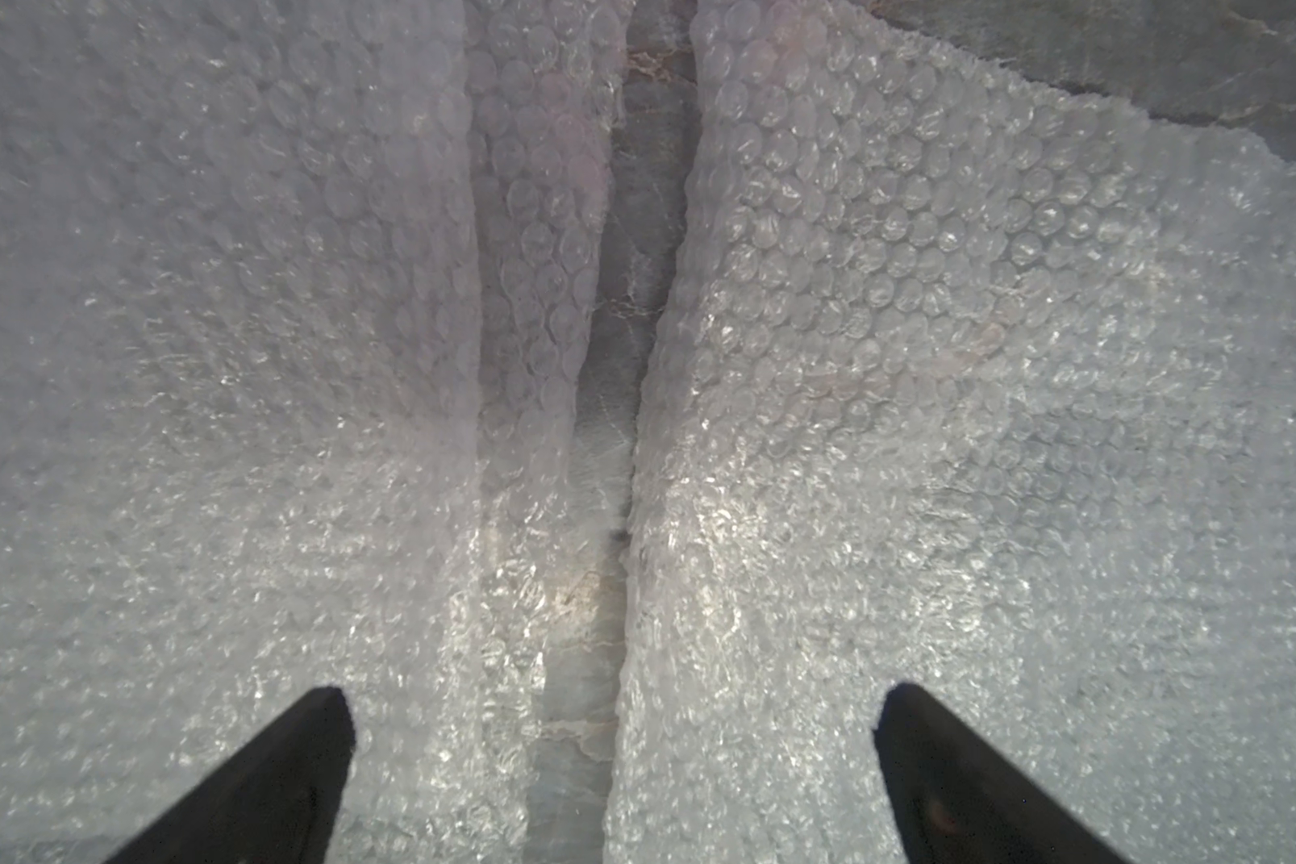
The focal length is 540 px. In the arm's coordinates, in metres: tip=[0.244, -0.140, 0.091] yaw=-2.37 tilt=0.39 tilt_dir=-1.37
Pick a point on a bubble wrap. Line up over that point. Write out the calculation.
Bubble wrap: at (1006, 429)
Spot straight below the gripper: (547, 550)
Error right in the picture ≈ 0.162 m
Error up in the picture ≈ 0.031 m
Picture right, in the arm's axes = (cos(yaw), sin(yaw)) = (cos(-2.37), sin(-2.37)) = (-0.717, -0.697)
Picture up, in the arm's axes = (-sin(yaw), cos(yaw)) = (0.697, -0.717)
Move = error right * picture right + error up * picture up = 0.162 * (-0.717, -0.697) + 0.031 * (0.697, -0.717) = (-0.095, -0.135) m
New position = tip + move = (0.244, -0.140) + (-0.095, -0.135) = (0.149, -0.275) m
Length of the move = sqrt((-0.095)^2 + (-0.135)^2) = 0.165 m
Already lined up (within 0.02 m)? 0.165 >= 0.02, so no
